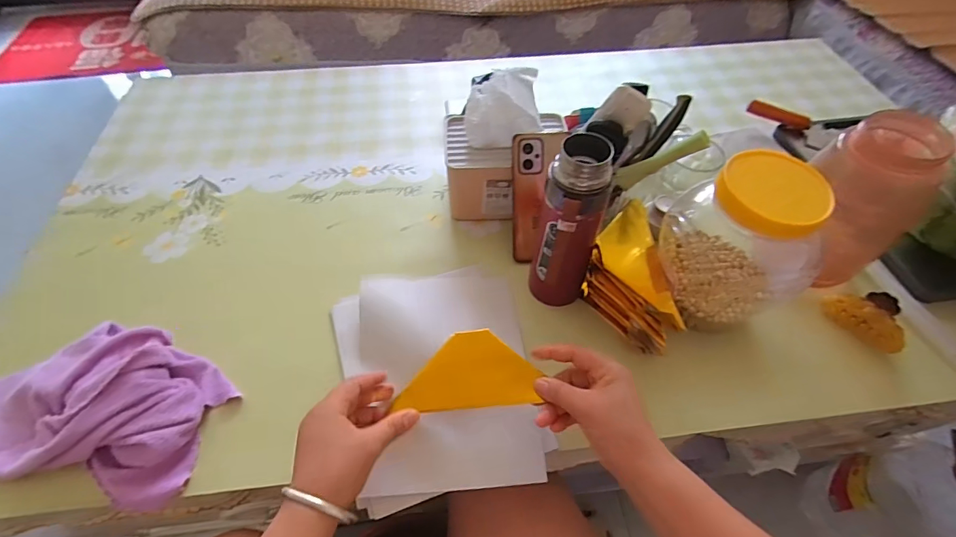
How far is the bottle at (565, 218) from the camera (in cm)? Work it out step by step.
Endpoints: (591, 133), (549, 305)
True span ≈ 19.0 cm
Span in pixels = √((591 - 549)² + (305 - 133)²) = 177 px
Focal length ≈ 440 px
Depth = focal length × true span / span in pixels = 440 × 19.0 / 177 = 47.2 cm
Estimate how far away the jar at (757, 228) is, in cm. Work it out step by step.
Endpoints: (745, 150), (745, 320)
True span ≈ 18.2 cm
Span in pixels = 320 - 150 = 170 px
Depth = focal length × true span / span in pixels = 440 × 18.2 / 170 = 47.1 cm
